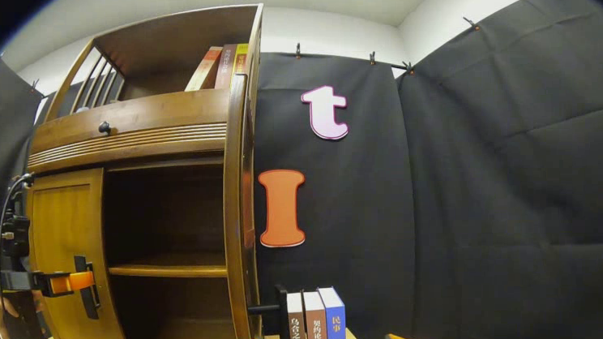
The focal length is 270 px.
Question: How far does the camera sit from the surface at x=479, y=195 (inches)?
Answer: 30.4 inches.

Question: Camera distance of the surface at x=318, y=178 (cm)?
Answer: 109.1 centimetres.

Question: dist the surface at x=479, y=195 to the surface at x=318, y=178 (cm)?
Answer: 64.5 centimetres.

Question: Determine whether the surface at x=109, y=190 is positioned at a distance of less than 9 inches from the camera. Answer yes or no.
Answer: No.

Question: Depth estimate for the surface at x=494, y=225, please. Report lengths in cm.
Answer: 67.7 centimetres.

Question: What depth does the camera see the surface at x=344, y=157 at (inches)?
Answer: 44.8 inches.

